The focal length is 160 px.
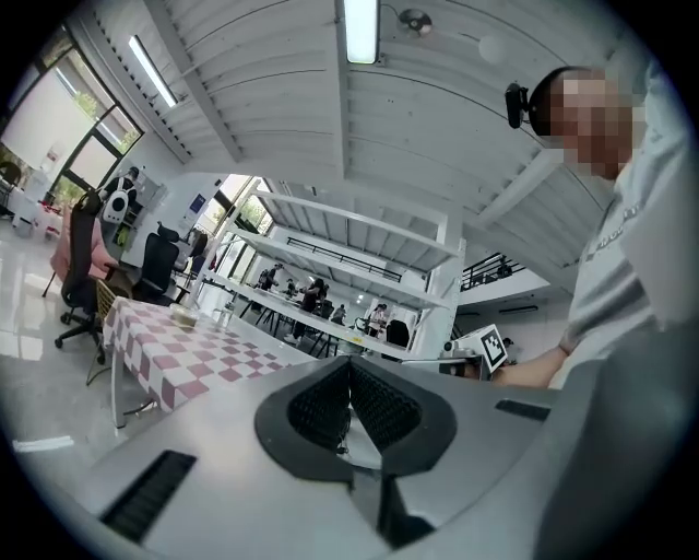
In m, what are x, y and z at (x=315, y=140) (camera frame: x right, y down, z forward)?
(-0.393, -1.634, 1.591)

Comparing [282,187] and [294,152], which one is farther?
[282,187]

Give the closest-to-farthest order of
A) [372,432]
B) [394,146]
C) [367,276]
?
[372,432], [367,276], [394,146]

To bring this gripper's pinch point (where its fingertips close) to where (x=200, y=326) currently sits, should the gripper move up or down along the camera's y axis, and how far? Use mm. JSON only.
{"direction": "down", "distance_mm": 196}

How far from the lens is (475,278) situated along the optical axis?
4145 mm

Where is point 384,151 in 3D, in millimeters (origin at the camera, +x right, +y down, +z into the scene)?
(388, -1362, 1483)

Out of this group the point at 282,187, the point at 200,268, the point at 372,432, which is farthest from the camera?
the point at 282,187

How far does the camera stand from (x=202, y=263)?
2899 mm

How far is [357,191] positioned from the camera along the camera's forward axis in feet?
5.956

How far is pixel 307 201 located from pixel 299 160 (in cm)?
132.9

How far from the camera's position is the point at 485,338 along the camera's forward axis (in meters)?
0.221

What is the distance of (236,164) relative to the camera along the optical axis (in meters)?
2.066

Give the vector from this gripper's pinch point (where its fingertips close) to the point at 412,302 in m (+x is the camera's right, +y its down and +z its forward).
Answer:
(0.545, 0.148, 1.262)

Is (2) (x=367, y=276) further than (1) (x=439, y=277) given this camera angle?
No

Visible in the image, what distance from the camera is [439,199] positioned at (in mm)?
1742

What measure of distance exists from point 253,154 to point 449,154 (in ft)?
8.762

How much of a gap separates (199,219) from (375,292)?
4811 mm

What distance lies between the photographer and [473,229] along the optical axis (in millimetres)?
1728

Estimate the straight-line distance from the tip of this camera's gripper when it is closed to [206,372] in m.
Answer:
0.605

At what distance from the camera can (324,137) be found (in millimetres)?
1518

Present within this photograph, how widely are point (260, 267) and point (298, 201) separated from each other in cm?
566.8

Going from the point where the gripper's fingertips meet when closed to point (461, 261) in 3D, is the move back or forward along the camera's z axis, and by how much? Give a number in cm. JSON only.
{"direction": "forward", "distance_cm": 95.9}

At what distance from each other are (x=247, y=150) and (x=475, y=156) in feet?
9.835

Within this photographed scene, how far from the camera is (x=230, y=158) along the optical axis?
192.9 centimetres

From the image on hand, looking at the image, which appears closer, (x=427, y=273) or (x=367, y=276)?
(x=367, y=276)

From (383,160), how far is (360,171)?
35.6cm

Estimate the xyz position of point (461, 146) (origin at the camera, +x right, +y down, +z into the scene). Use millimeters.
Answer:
(1042, -1231, 1100)
